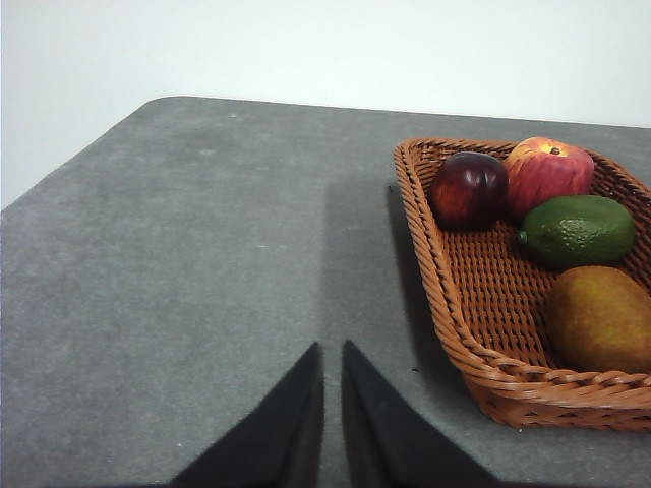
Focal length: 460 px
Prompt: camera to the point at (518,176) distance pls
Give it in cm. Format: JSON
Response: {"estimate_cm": 37.7}

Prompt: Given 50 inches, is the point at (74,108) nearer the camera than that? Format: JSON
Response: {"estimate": true}

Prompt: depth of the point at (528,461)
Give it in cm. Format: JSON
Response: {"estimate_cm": 22.8}

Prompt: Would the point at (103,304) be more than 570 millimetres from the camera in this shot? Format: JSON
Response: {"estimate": false}

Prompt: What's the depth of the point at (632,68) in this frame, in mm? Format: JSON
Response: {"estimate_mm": 678}

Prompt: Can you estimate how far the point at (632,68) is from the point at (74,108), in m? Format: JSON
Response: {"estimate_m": 0.829}

